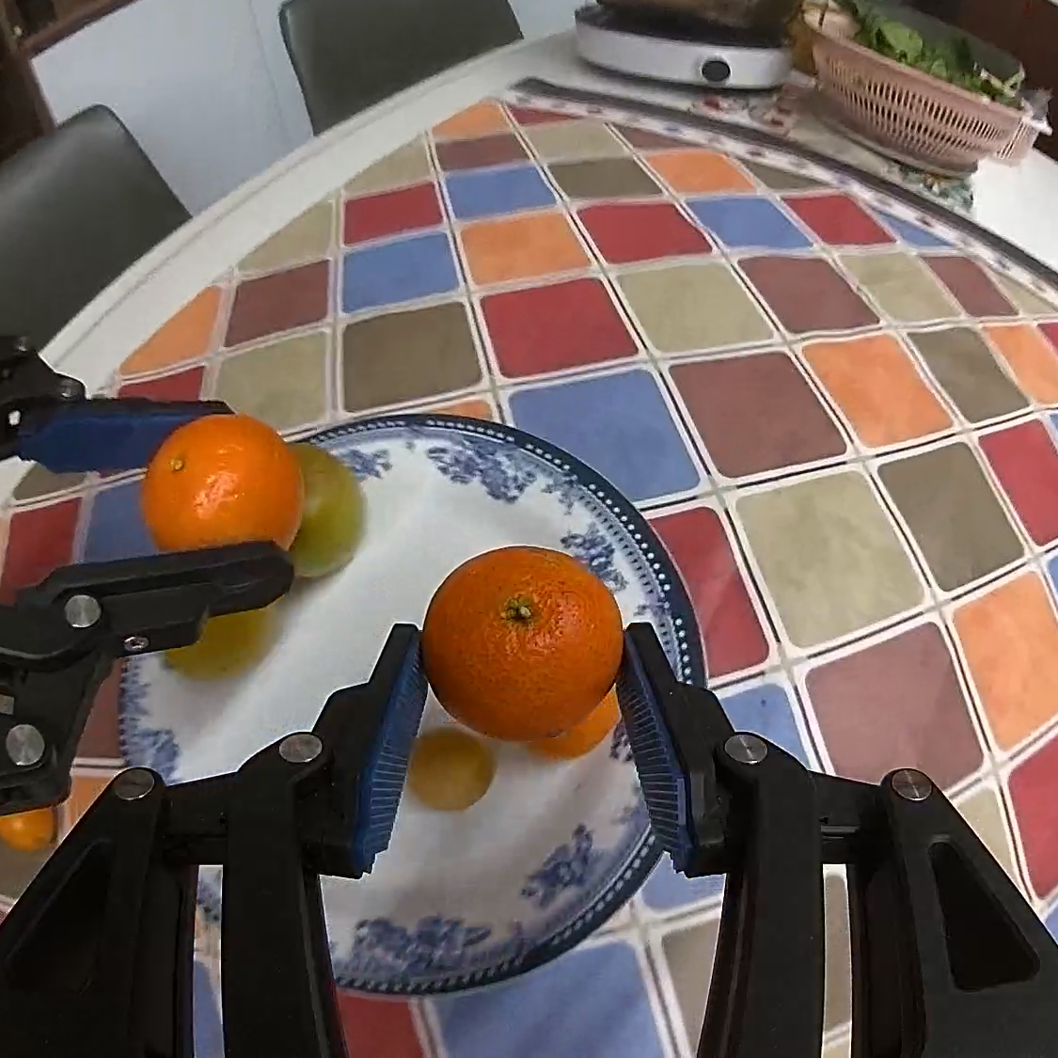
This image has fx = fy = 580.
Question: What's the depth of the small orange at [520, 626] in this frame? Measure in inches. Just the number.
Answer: 4.1

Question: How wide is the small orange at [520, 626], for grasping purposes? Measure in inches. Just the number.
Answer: 1.6

